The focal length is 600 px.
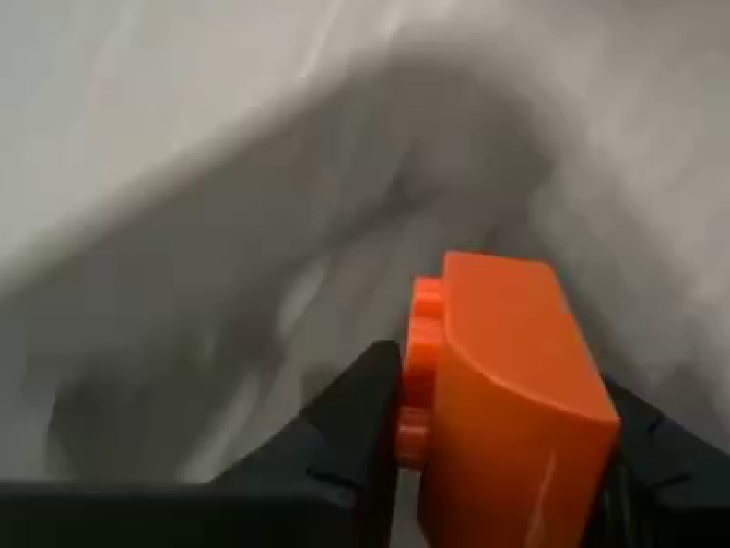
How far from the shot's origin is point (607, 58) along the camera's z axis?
8.50 inches

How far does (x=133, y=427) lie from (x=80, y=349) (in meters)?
0.035

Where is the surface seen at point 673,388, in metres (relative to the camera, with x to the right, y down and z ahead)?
(0.106, 0.039, 0.201)

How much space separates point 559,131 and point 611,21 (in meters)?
0.047

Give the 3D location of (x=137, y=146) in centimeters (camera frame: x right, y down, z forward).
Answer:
(-8.7, -4.9, 22.9)

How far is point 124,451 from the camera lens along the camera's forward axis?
21.6 cm

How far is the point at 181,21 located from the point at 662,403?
0.227 meters

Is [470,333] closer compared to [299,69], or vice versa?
[470,333]

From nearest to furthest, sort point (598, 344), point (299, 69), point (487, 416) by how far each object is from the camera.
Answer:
point (487, 416) → point (598, 344) → point (299, 69)

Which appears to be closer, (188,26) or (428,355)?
(428,355)

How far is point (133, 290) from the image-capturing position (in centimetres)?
22.2

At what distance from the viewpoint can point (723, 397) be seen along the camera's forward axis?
0.653 feet

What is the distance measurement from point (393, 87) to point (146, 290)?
11.8cm

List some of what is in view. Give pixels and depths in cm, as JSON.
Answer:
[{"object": "orange brick", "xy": [513, 414], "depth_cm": 6.7}]

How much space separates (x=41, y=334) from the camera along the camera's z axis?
8.80 inches

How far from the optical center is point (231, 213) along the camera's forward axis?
0.729 feet

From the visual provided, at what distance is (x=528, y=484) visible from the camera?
0.067 meters

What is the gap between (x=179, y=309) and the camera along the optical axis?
0.721 feet
